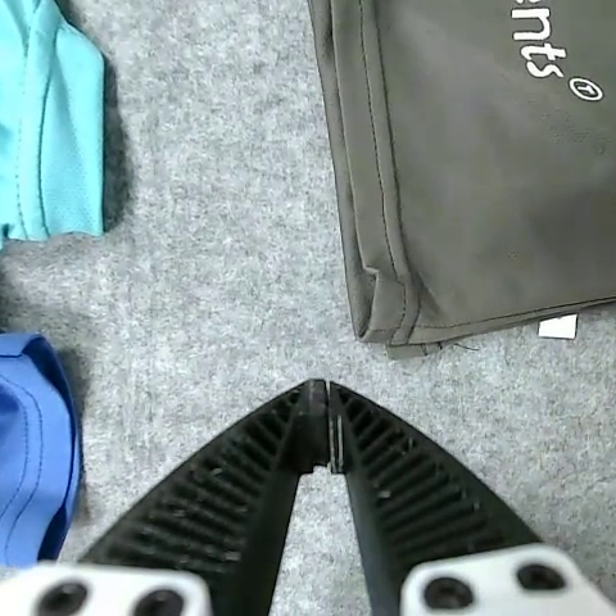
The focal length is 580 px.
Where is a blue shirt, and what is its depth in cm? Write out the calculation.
Pixel: (5, 449)
Edges: (17, 334), (17, 565)
Size in pixels = 565 - 334 = 231 px
Physical size ~ 8.2 cm
Distance = focal length * physical size / size in pixels = 580 * 8.2 / 231 = 20.6 cm
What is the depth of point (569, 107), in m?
0.21
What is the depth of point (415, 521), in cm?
8.8
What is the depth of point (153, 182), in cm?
22.0
